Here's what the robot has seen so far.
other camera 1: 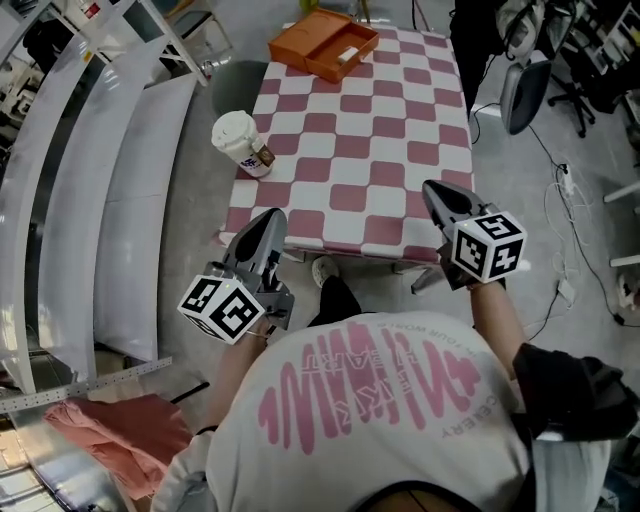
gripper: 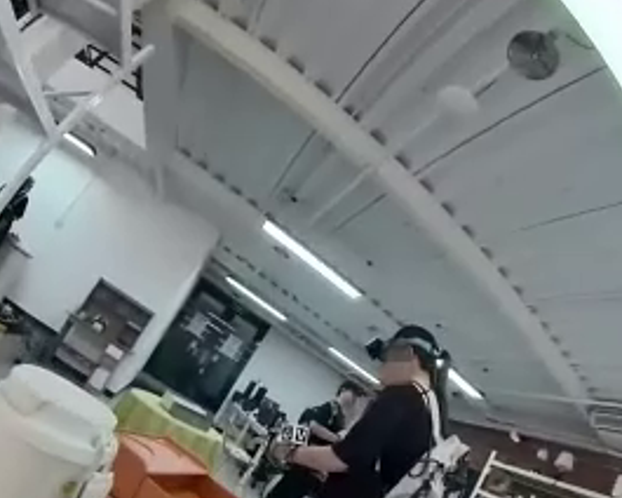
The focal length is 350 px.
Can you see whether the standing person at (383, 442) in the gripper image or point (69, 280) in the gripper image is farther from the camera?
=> Point (69, 280) in the gripper image
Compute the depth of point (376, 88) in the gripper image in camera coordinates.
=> 231 centimetres
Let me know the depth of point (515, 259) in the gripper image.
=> 262 centimetres
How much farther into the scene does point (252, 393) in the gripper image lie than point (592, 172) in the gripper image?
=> 276 centimetres
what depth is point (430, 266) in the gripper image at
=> 338 centimetres
